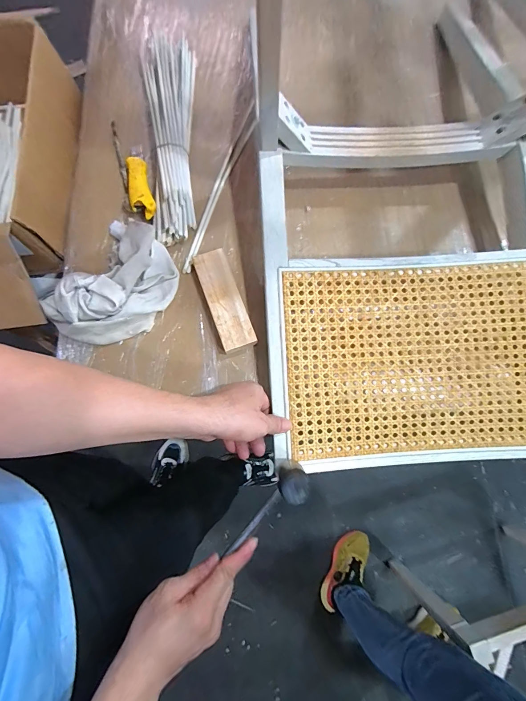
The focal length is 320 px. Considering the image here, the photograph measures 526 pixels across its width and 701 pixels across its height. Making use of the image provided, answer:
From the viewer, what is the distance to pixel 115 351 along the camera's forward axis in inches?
19.42

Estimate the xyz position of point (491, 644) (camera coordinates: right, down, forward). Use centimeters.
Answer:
(47.9, 61.5, 66.3)

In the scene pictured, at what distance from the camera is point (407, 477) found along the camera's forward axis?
1.206 metres

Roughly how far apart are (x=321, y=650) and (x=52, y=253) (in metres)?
1.341

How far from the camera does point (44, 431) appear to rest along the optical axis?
276 mm

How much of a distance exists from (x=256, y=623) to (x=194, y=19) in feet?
5.420

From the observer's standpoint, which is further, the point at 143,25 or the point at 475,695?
the point at 143,25

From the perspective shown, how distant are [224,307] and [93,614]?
1.390 ft

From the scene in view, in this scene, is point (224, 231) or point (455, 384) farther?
point (224, 231)

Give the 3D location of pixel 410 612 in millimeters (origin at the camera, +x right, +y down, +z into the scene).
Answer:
(471, 840, 1013)

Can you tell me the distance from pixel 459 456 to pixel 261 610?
3.161ft

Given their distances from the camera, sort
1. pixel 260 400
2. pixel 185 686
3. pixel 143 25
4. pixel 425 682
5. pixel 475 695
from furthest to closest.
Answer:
pixel 185 686, pixel 143 25, pixel 425 682, pixel 475 695, pixel 260 400

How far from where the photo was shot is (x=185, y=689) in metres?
1.002

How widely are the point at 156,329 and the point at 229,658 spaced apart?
1160 mm

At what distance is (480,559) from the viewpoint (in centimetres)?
105.7

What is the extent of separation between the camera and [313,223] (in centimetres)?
55.5

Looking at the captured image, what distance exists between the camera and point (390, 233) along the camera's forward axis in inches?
21.57

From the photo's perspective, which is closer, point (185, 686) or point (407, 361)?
point (407, 361)

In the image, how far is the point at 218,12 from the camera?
68.6cm

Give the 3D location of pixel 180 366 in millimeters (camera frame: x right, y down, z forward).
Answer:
(-127, 24, 489)

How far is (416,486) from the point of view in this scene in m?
1.183

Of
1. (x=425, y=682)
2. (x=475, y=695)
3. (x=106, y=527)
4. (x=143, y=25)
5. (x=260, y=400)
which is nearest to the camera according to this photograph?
(x=260, y=400)

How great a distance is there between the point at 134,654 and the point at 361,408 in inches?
14.82
